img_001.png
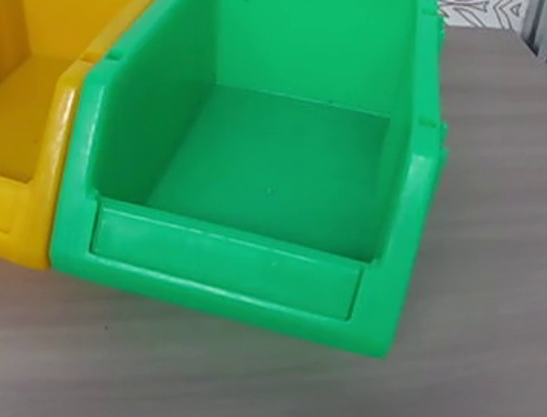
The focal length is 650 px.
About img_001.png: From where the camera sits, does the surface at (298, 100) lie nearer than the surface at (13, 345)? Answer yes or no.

No.

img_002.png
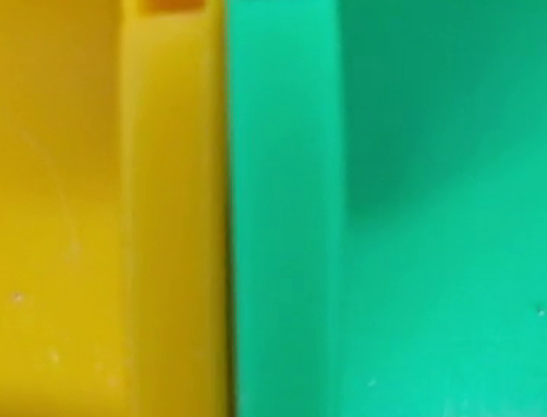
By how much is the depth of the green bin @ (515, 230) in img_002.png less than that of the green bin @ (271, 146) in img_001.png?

187 millimetres.

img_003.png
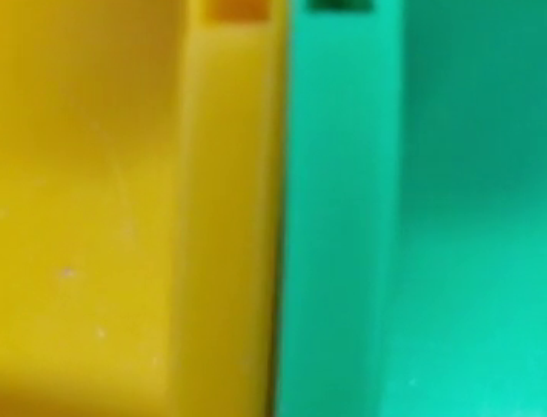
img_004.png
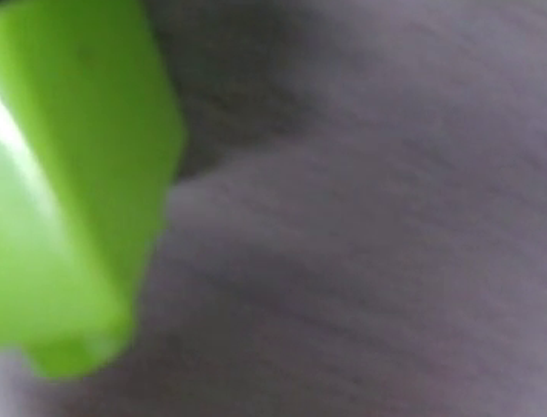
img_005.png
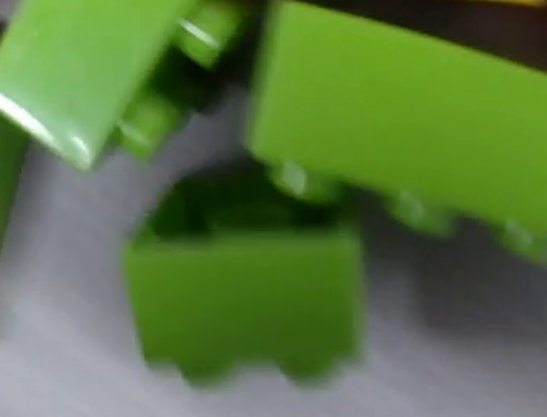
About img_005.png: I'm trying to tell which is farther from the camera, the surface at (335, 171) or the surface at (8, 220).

The surface at (8, 220).

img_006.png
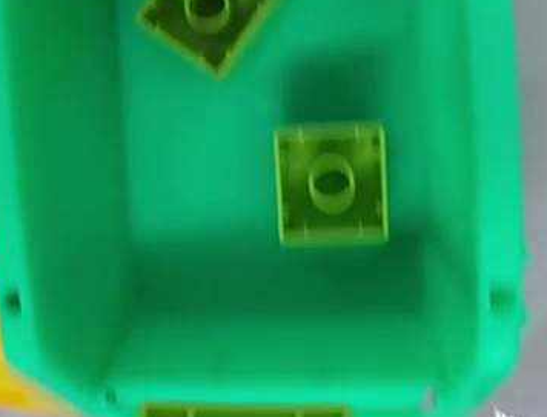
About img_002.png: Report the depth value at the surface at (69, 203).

Roughly 136 millimetres.

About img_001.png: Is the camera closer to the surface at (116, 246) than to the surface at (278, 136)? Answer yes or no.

Yes.

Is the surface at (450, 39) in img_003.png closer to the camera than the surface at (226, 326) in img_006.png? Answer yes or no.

Yes.

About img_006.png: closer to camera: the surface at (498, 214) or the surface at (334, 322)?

The surface at (498, 214).

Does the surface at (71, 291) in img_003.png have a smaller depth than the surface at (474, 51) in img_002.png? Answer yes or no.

No.

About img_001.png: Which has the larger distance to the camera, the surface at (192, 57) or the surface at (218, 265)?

The surface at (192, 57).

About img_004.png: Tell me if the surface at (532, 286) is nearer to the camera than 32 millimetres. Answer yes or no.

No.

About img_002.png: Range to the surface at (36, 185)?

Roughly 135 millimetres.

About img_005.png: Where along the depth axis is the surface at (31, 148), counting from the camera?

Roughly 113 millimetres.

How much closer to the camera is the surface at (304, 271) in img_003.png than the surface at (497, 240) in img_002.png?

73 millimetres.

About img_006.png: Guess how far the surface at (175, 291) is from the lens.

Roughly 218 millimetres.

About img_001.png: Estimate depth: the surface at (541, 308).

Roughly 255 millimetres.

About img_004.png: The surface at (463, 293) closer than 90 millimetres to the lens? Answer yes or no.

Yes.

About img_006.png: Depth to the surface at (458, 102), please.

Roughly 142 millimetres.

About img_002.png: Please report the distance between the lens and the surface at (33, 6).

Roughly 130 millimetres.

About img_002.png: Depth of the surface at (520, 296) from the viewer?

Roughly 132 millimetres.

